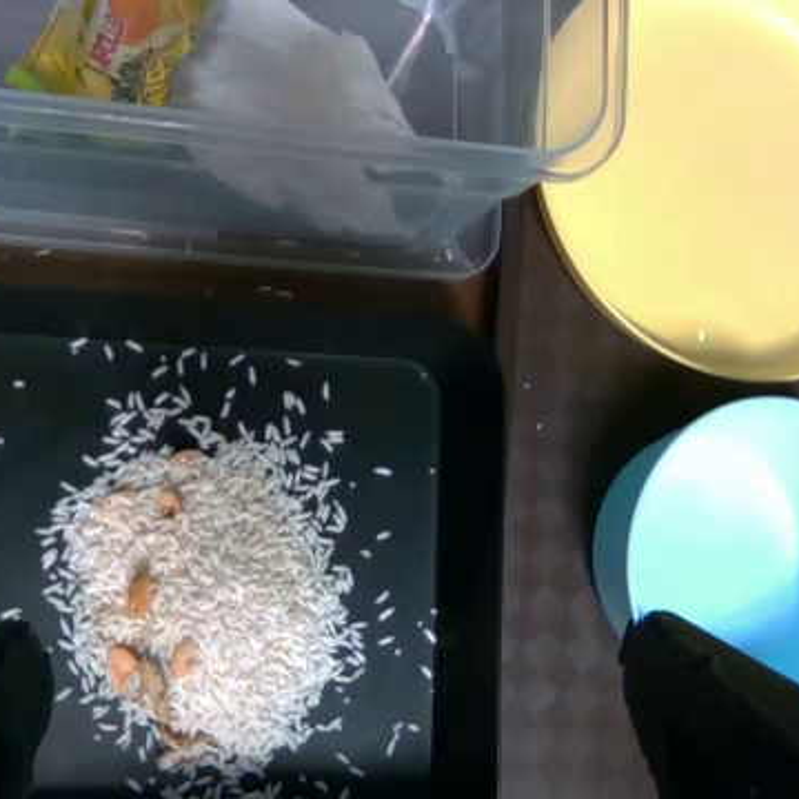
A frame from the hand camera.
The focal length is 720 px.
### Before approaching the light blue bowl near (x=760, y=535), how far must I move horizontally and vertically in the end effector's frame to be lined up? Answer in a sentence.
Shift 0.178 m right and 0.107 m down.

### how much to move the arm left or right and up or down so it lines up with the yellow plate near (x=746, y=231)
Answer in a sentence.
You'd go 0.182 m right and 0.001 m up.

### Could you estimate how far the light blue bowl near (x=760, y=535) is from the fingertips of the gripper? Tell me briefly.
Close to 0.268 m.

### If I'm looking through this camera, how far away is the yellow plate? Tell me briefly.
0.312 m.

